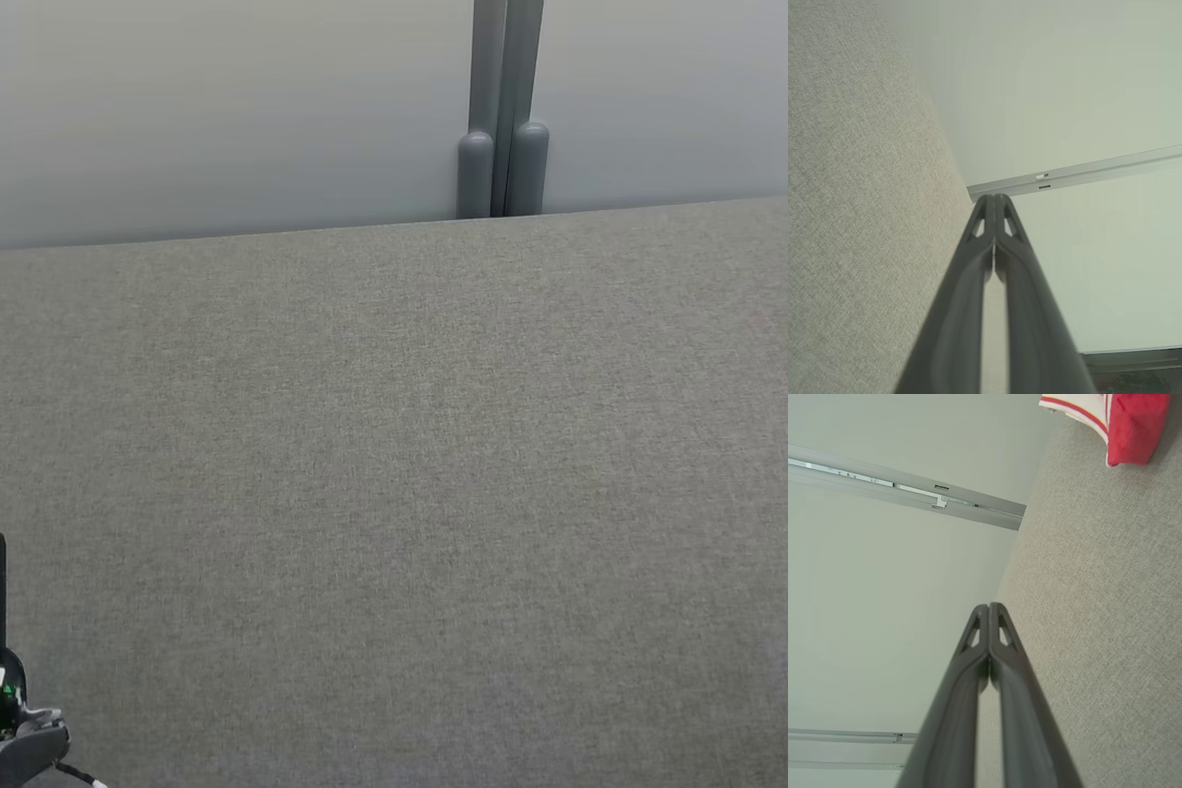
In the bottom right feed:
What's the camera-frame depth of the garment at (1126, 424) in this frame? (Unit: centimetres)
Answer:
15.8
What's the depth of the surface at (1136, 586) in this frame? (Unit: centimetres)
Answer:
17.6
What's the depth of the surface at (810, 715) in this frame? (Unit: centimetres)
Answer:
100.4
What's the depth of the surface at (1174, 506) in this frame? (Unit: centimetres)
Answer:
15.9
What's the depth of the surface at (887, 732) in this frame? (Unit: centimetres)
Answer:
112.0
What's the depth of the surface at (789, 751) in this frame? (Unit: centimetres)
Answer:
106.8
